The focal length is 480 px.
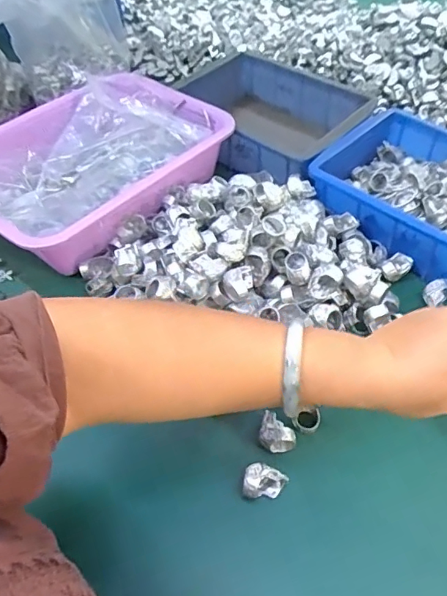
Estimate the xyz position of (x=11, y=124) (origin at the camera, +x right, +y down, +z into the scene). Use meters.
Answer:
(-0.253, -0.208, 0.608)

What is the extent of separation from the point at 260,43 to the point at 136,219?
1.506 ft

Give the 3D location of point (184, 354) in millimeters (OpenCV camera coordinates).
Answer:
(-23, 35, 296)

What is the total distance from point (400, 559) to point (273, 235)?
0.30m

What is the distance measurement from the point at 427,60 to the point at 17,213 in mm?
614

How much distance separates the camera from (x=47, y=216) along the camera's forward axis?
0.56 metres

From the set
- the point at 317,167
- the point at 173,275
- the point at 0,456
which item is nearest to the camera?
the point at 0,456

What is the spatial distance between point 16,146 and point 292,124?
37.1 cm

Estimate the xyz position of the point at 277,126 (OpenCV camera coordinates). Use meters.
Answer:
(0.081, -0.252, 0.718)

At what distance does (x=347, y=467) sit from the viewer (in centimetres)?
39.3

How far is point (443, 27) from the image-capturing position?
0.73 meters

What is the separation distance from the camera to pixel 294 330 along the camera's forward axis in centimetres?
31.8

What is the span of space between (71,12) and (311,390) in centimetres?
64.1

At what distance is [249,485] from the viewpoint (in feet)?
1.21

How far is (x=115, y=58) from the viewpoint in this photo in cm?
71.7

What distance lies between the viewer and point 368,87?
728 millimetres

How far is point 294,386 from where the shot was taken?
1.012 feet

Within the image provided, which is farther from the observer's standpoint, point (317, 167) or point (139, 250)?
point (317, 167)

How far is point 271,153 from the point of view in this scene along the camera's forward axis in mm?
614

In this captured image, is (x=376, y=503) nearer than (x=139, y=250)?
Yes

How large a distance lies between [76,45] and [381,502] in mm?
712

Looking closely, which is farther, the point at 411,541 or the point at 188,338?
the point at 411,541

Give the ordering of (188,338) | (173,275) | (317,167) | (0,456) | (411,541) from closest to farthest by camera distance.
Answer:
(0,456), (188,338), (411,541), (173,275), (317,167)
